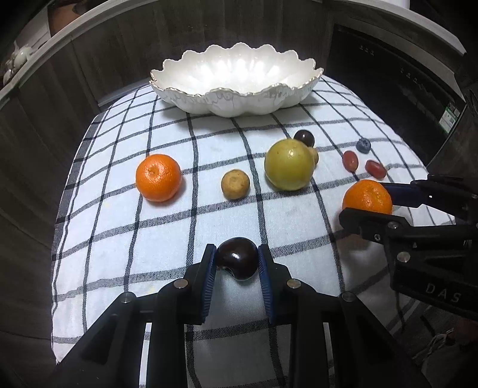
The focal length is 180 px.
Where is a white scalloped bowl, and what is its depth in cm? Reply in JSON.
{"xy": [236, 101], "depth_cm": 17.9}
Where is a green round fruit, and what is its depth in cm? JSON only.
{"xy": [289, 165], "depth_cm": 14.7}
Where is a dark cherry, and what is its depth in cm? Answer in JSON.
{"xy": [237, 259], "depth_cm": 10.7}
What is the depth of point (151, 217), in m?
0.16
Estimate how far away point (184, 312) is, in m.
0.06
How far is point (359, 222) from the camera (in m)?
0.10
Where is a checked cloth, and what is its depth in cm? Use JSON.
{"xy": [209, 215], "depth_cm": 16.2}
